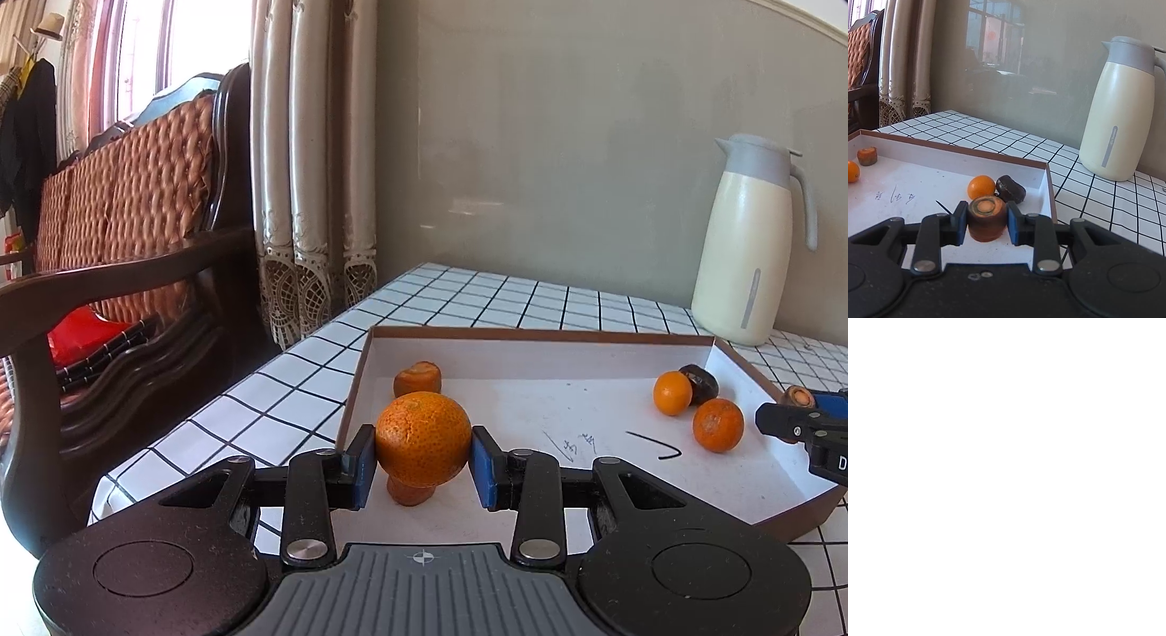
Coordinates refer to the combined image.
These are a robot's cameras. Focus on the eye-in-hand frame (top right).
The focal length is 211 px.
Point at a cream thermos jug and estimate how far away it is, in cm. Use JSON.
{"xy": [1125, 111], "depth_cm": 31.0}
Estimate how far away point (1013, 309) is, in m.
0.041
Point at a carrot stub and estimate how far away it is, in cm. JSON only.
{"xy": [986, 216], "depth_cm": 12.5}
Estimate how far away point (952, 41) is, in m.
0.624
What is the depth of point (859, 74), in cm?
69.7
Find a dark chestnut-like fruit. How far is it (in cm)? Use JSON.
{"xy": [1010, 189], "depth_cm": 26.3}
